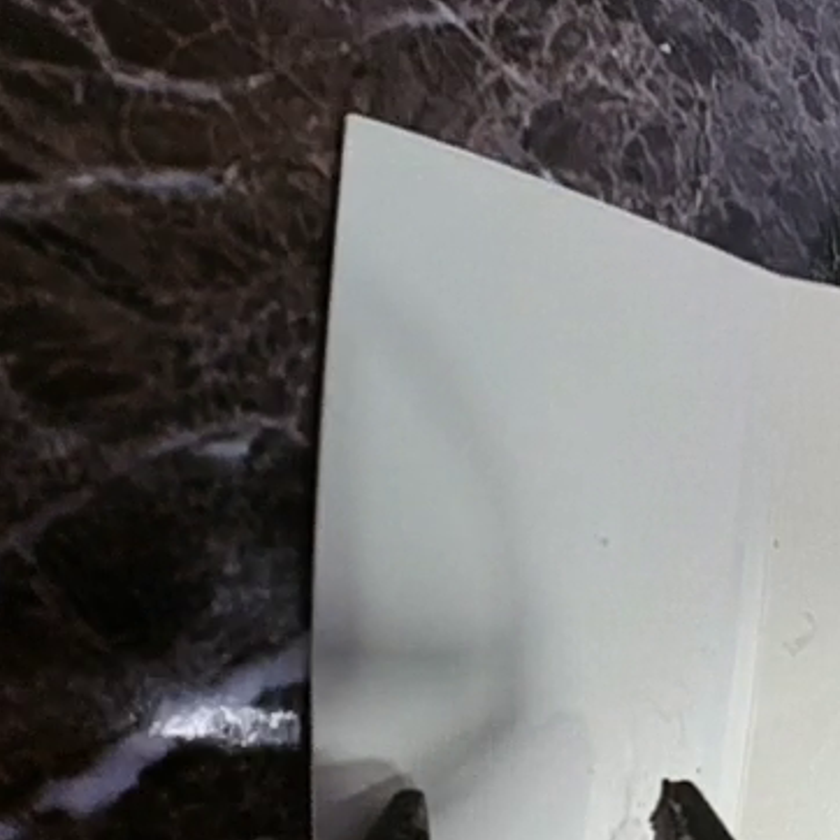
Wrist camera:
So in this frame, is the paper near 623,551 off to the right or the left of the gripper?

Right.

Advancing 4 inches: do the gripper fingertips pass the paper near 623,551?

Yes.

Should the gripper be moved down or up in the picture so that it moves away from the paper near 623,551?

Down.

